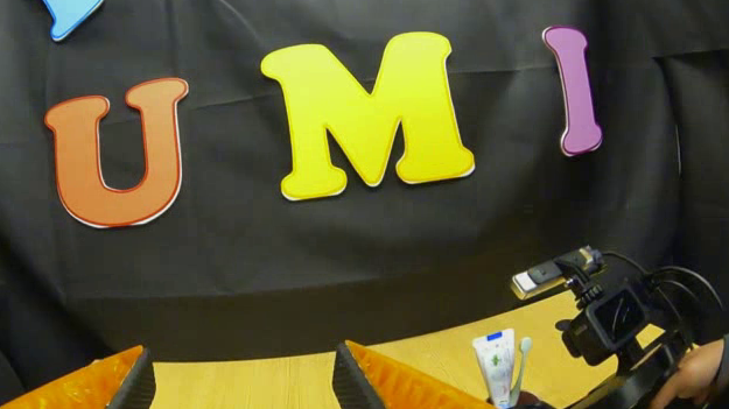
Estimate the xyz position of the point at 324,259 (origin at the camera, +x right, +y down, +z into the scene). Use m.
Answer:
(-0.069, 0.112, 0.665)

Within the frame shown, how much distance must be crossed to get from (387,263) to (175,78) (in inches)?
22.00

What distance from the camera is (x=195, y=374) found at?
1.914 feet

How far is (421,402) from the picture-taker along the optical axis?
0.101 metres

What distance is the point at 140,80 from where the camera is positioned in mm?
575

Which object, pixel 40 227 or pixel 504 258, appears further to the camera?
pixel 504 258

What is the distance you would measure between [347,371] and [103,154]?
2.175 feet

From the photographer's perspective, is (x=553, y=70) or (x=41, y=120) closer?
(x=41, y=120)

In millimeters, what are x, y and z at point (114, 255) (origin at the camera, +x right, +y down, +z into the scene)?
(-451, 115, 570)

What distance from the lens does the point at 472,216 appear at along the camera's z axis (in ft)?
2.346

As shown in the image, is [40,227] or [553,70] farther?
[553,70]

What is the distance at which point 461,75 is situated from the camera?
699 millimetres

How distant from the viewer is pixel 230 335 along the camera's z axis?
64.3cm

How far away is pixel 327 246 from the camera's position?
664 millimetres

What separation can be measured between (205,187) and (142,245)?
172 mm

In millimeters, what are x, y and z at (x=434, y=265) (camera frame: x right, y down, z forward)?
(140, 131, 712)

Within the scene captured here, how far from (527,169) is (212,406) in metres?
0.760

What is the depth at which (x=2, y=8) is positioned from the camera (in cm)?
45.1

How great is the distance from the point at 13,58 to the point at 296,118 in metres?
0.669

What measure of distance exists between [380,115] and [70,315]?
770mm

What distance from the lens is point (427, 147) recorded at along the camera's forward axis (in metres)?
0.688
